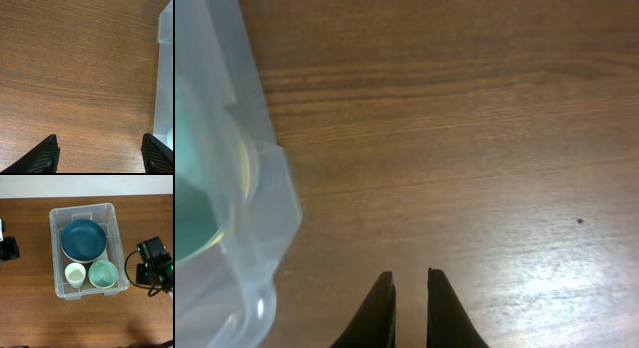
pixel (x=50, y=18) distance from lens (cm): 33
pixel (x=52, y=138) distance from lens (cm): 9
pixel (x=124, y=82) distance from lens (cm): 33
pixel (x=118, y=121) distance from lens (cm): 33
